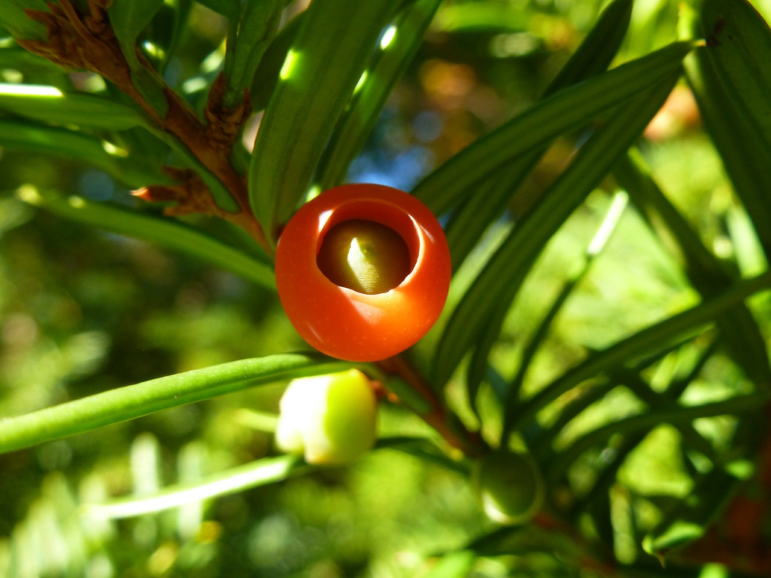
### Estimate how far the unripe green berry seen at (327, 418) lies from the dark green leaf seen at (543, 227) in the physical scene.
17 mm

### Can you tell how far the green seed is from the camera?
40 mm

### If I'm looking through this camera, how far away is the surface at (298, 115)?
41 mm

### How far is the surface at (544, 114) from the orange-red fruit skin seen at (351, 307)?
15 mm

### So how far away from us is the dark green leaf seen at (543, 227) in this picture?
48 mm

